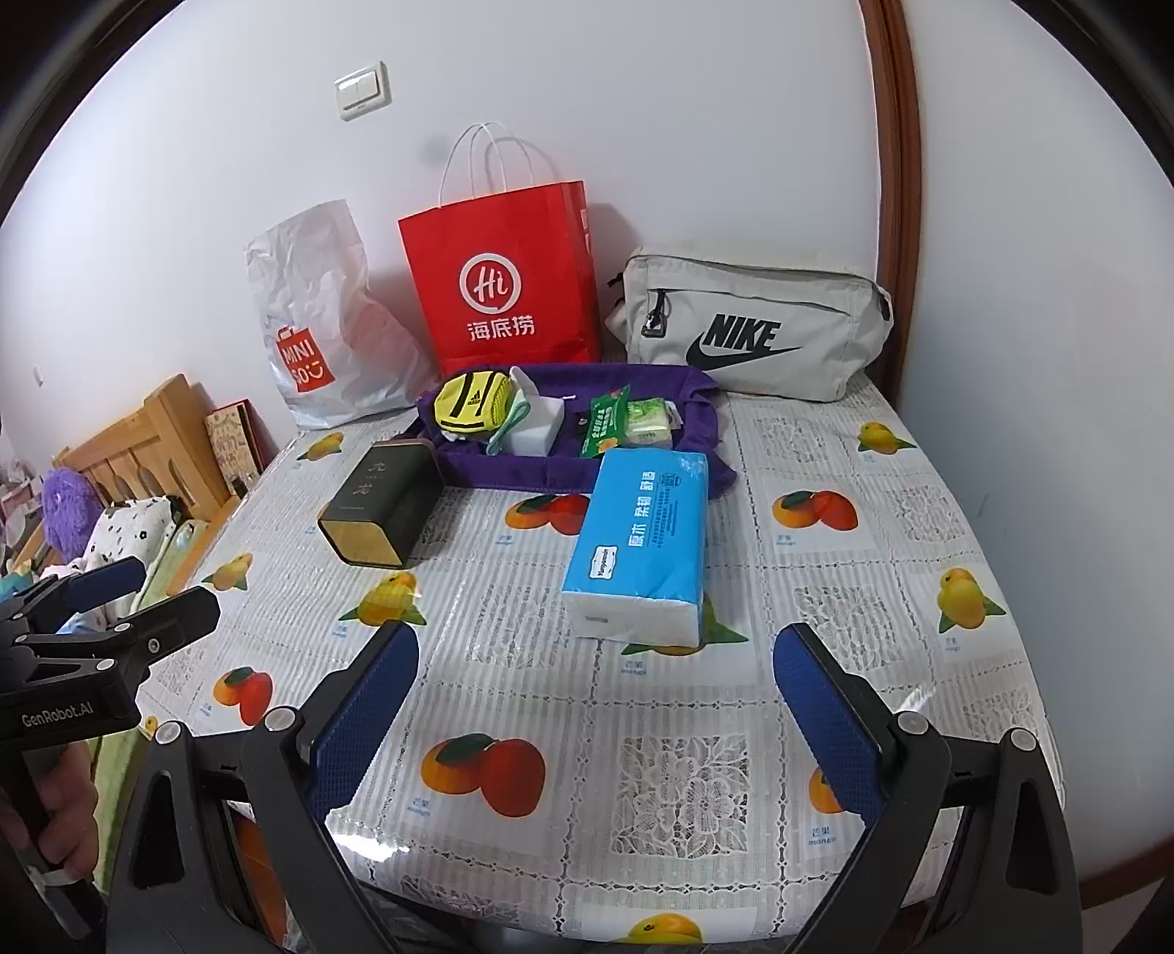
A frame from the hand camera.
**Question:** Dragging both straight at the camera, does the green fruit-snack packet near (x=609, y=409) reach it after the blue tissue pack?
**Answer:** yes

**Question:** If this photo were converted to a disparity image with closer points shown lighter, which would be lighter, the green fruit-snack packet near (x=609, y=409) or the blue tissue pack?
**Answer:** the blue tissue pack

